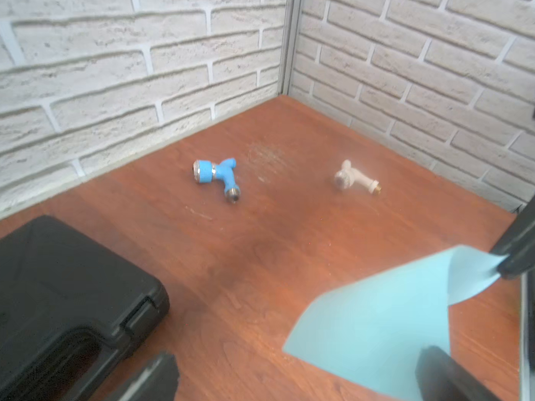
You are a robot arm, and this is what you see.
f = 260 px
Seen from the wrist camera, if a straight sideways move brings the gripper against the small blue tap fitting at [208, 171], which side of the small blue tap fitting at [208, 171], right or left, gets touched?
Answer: Right.
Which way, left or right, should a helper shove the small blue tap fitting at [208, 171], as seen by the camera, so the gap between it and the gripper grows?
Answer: Left.
